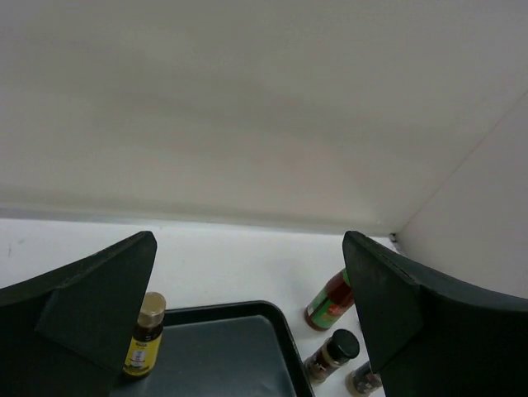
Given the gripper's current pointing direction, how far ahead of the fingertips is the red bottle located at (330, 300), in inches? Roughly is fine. 5 in.
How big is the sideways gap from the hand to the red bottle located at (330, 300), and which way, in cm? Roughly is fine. Right by 12 cm.
